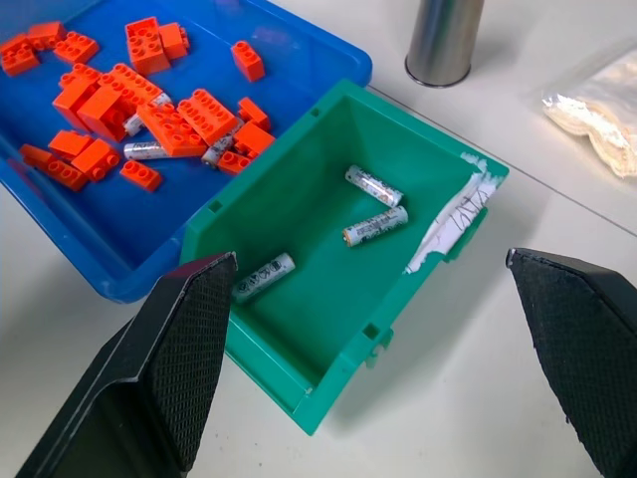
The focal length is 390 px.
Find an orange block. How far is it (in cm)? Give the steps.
Pixel: (249, 62)
Edges: (234, 44), (261, 77)
Size in pixels = √((261 - 234)² + (77 - 44)²) = 43 px
Real size ≈ 3.8 cm
Distance = focal length × real size / size in pixels = 390 × 3.8 / 43 = 34.5 cm
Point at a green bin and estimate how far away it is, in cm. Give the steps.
Pixel: (302, 338)
Edges: (228, 353), (425, 123)
Size in pixels = √((425 - 228)² + (353 - 123)²) = 303 px
Real size ≈ 18.2 cm
Distance = focal length × real size / size in pixels = 390 × 18.2 / 303 = 23.4 cm
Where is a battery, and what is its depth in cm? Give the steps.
Pixel: (379, 224)
Edges: (344, 239), (406, 213)
Size in pixels = √((406 - 344)² + (239 - 213)²) = 67 px
Real size ≈ 4.8 cm
Distance = focal length × real size / size in pixels = 390 × 4.8 / 67 = 27.9 cm
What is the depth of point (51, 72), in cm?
37.7
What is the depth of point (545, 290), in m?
0.09
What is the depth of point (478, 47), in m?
0.38
